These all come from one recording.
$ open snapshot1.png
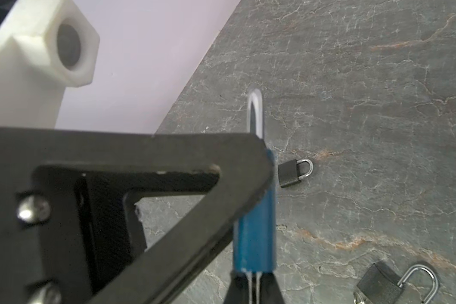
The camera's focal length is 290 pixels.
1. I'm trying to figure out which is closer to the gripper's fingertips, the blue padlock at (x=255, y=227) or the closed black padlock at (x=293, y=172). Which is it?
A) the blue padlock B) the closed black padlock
A
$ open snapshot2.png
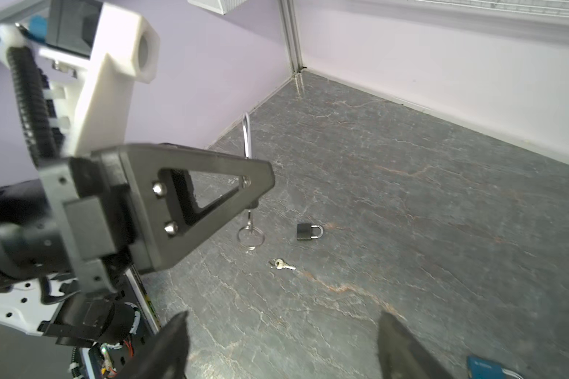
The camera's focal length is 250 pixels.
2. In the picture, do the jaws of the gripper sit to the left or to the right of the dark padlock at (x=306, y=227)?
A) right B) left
B
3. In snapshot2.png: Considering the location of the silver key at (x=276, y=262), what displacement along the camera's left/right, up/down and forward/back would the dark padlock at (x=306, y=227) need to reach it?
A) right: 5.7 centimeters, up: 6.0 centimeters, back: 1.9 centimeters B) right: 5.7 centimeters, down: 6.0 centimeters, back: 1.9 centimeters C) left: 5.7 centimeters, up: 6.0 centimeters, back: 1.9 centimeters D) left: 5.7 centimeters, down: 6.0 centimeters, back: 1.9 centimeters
D
